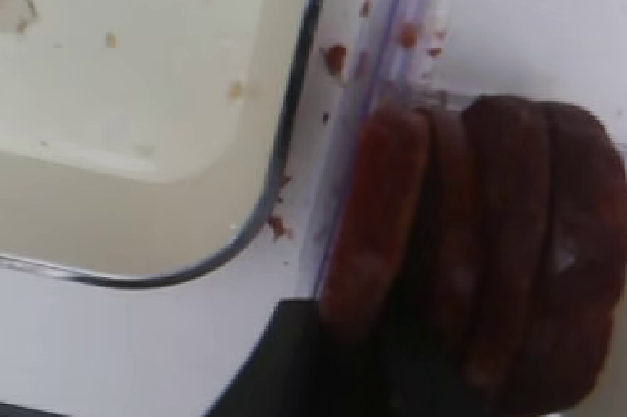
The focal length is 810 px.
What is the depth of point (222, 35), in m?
0.158
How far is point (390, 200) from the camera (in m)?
0.109
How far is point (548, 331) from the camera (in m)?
0.116
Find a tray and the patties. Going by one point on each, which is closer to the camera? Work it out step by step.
Tray: pixel (65, 220), depth ≈ 16.0 cm
Patties: pixel (378, 220), depth ≈ 10.8 cm
Depths: 10.8 < 16.0
Answer: patties
